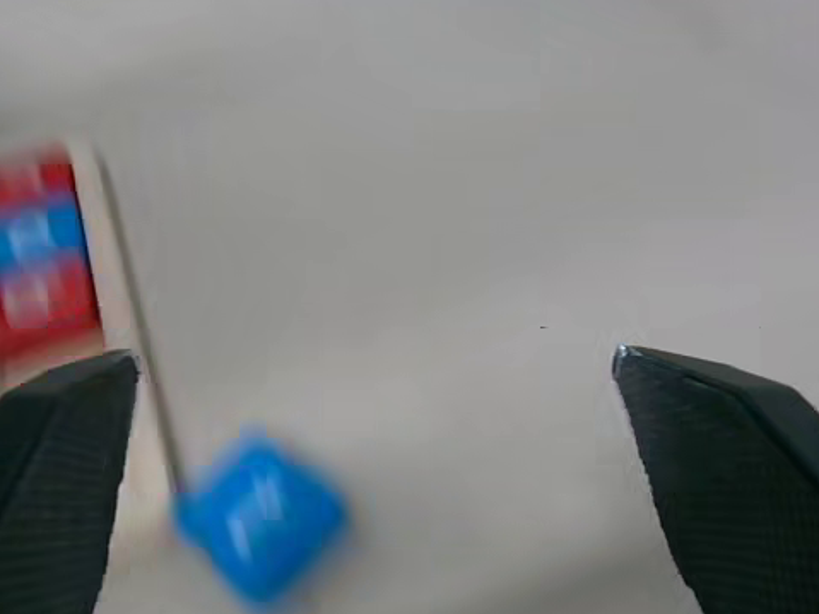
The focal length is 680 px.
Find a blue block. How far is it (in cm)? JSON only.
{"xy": [262, 515], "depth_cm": 14.1}
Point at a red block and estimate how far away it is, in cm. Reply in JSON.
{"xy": [41, 308], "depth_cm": 19.0}
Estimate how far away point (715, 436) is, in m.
0.077
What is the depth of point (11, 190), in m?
0.227
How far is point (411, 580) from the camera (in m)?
0.132
